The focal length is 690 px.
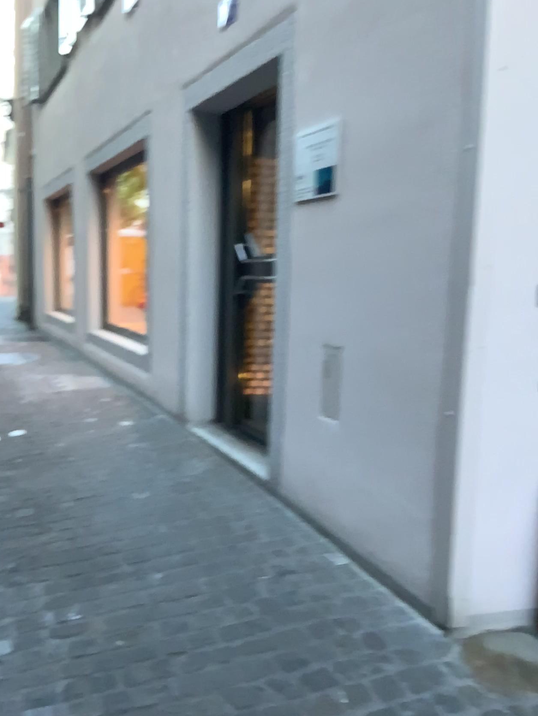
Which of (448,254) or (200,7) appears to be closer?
(448,254)

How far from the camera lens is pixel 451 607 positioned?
2256 millimetres

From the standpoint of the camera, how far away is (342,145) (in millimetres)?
2787

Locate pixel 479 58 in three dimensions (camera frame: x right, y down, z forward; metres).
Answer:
(0.62, -0.88, 2.02)

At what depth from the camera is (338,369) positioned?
9.36ft

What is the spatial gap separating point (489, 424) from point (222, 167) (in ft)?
9.22

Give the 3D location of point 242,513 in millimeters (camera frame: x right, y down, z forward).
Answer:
(-122, 720, 3185)

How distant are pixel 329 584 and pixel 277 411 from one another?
1.05 metres

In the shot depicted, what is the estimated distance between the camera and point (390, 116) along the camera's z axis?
2473mm

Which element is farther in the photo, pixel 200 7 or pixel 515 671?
pixel 200 7

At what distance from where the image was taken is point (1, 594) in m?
2.45

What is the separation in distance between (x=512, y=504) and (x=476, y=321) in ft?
2.04

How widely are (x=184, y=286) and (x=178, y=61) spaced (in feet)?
4.91

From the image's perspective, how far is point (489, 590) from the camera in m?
2.25

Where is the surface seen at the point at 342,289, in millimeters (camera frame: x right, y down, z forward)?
(298, -279, 2810)

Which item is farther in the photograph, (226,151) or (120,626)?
(226,151)

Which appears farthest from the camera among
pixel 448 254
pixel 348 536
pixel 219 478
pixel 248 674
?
pixel 219 478

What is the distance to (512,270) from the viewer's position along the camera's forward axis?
2.14m

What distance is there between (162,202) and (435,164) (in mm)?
2984

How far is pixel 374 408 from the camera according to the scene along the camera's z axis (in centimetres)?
263

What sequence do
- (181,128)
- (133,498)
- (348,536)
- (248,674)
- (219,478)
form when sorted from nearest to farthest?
1. (248,674)
2. (348,536)
3. (133,498)
4. (219,478)
5. (181,128)

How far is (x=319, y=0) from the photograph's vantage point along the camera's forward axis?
114 inches

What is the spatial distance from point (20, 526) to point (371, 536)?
4.99 ft
